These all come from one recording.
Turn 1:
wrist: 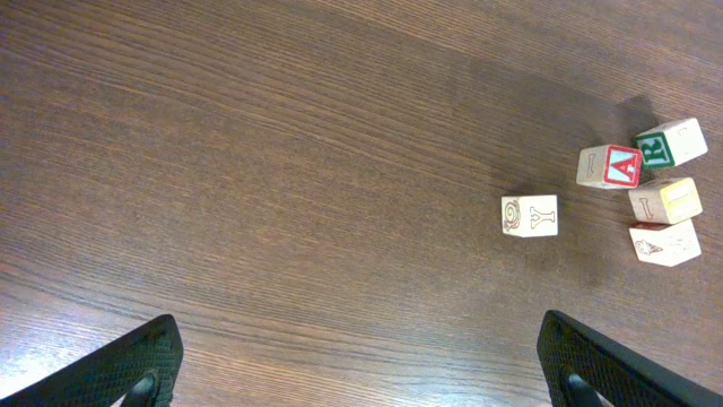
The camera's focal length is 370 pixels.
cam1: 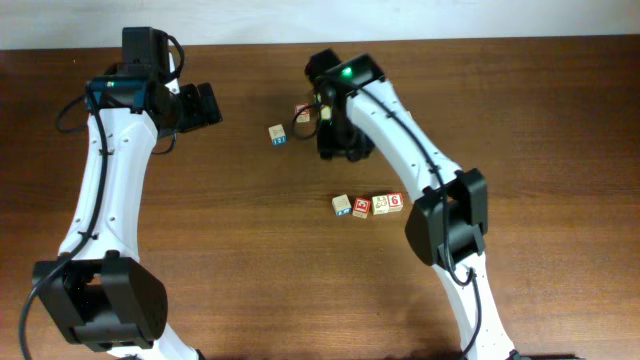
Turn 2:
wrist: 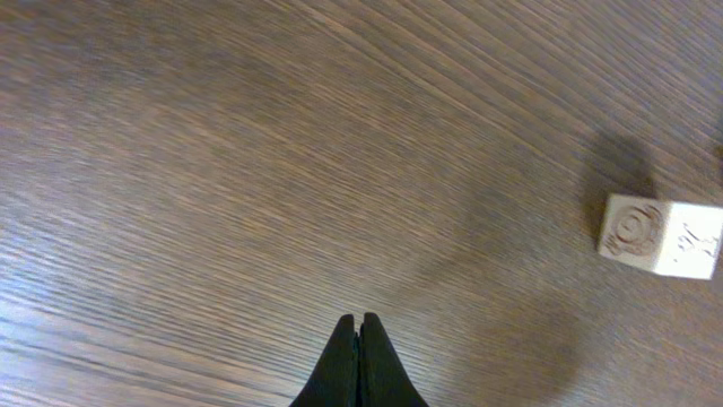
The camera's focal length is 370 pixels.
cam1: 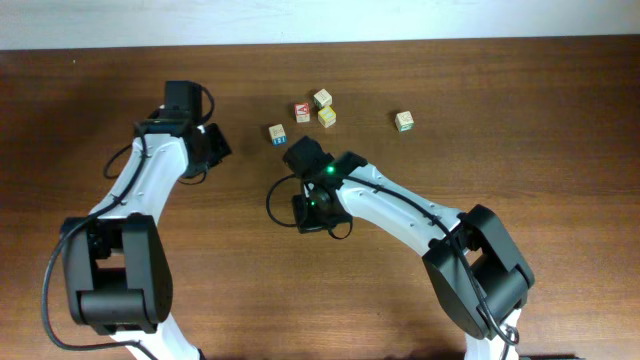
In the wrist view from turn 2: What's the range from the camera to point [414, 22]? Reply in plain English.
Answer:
The depth of point [414, 22] is 15 cm.
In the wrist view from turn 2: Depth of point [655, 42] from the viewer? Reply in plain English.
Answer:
The camera is separated from point [655, 42] by 17 cm.
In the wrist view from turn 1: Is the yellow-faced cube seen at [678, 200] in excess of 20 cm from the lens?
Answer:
yes
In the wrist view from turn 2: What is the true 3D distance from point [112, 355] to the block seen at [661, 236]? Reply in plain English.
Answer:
Straight-line distance, point [112, 355] to the block seen at [661, 236]: 23 cm.
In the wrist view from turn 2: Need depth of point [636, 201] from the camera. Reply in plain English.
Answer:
The range from the camera to point [636, 201] is 16 cm.
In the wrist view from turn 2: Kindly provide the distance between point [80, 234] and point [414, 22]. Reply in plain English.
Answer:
The Euclidean distance from point [80, 234] to point [414, 22] measures 15 cm.
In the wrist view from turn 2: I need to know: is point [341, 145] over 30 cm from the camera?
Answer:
no
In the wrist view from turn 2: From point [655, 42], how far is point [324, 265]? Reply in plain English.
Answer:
Straight-line distance, point [655, 42] to point [324, 265]: 19 cm.
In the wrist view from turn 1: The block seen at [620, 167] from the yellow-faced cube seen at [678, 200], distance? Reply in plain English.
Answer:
Straight-line distance, the block seen at [620, 167] to the yellow-faced cube seen at [678, 200]: 6 cm.
